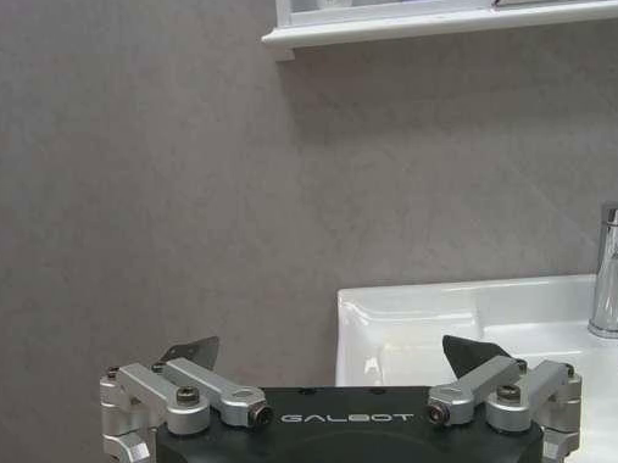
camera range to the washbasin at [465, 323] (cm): 73
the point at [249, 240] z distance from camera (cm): 79
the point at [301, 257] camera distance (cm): 79
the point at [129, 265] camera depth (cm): 80
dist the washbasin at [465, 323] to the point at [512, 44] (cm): 42
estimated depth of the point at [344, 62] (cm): 72
